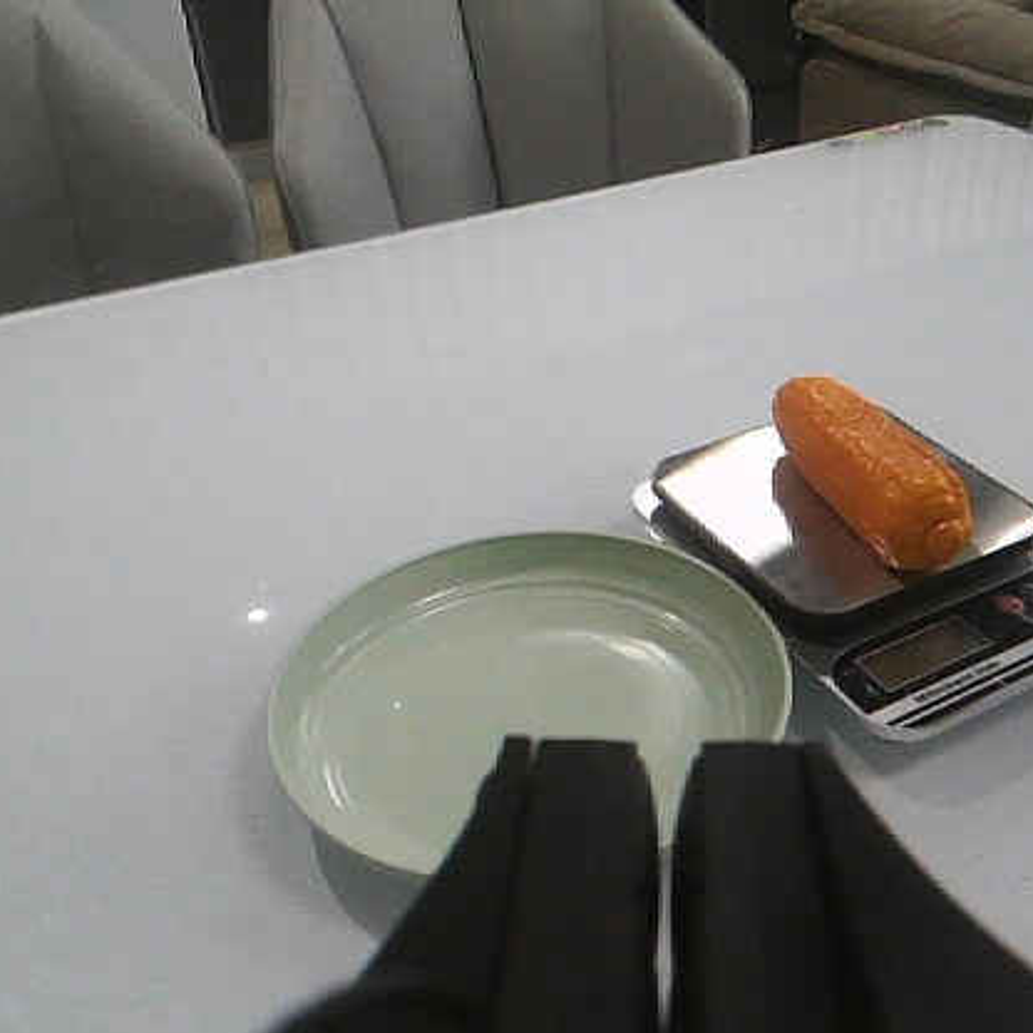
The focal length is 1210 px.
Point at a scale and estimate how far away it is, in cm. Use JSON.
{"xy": [922, 651], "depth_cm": 48.5}
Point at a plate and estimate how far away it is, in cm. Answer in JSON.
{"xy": [530, 634], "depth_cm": 52.4}
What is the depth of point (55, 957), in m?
0.404
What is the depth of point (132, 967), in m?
0.400
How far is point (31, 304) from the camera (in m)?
1.061
